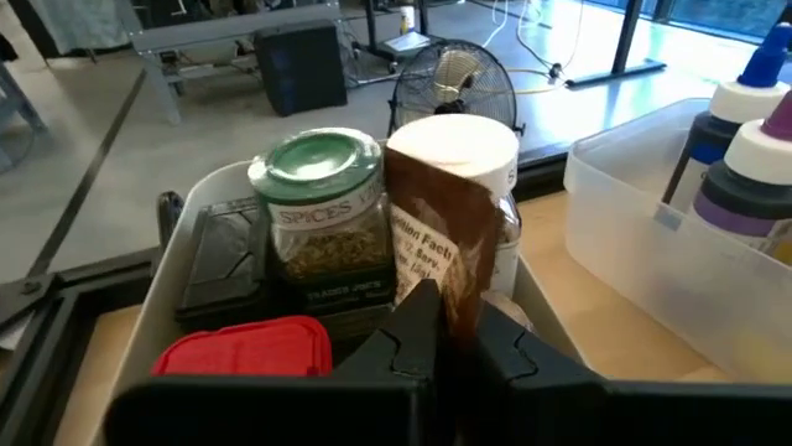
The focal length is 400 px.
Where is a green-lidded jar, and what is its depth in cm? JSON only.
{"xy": [314, 179], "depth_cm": 12.5}
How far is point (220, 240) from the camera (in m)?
0.140
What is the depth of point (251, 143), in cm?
225.2
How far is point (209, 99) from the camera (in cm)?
281.8
